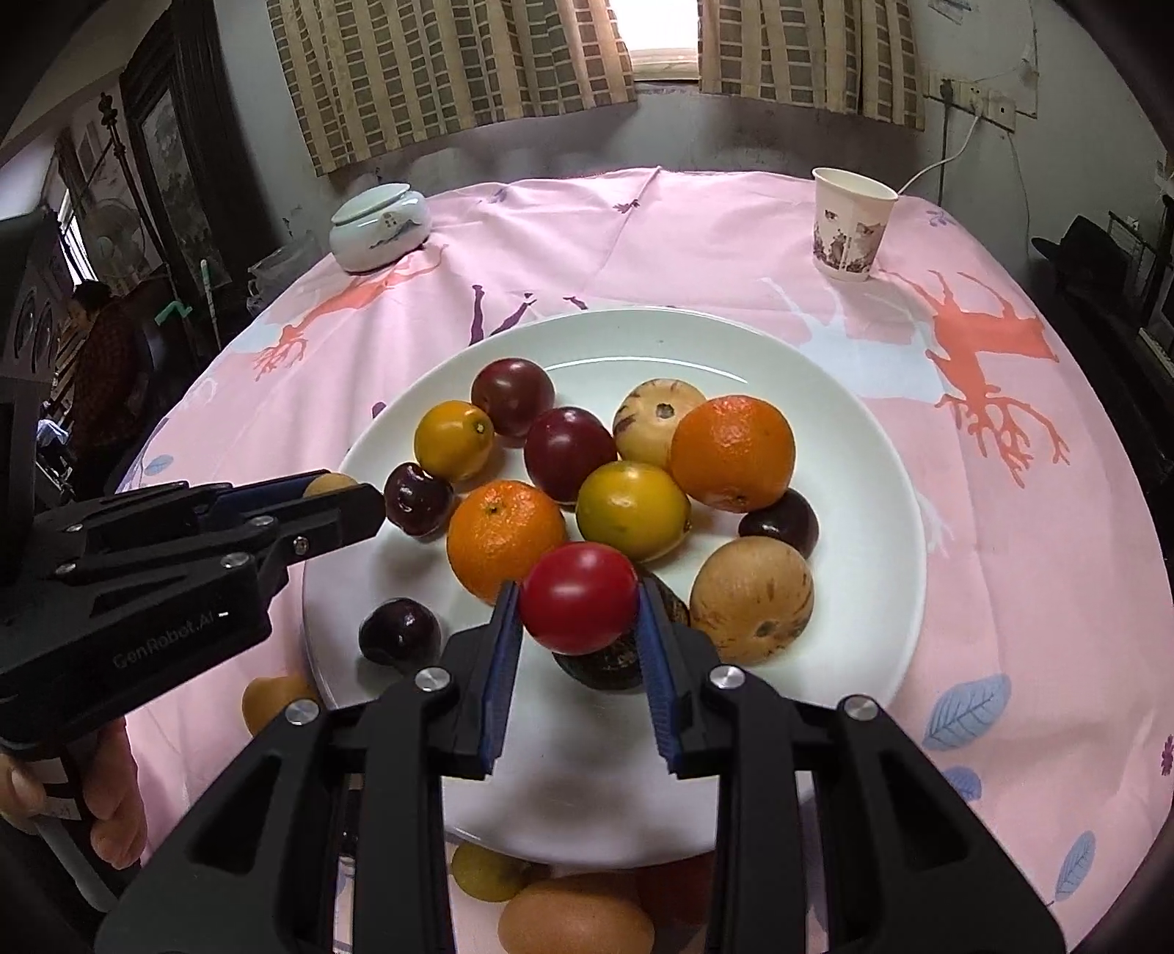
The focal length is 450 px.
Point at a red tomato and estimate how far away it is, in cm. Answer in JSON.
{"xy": [580, 594], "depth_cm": 10.6}
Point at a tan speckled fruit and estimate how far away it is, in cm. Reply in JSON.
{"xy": [752, 597], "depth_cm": 12.3}
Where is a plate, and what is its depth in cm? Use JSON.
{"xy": [580, 789], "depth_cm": 12.1}
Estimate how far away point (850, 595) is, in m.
0.14
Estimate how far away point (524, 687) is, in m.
0.15
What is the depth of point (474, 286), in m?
0.34
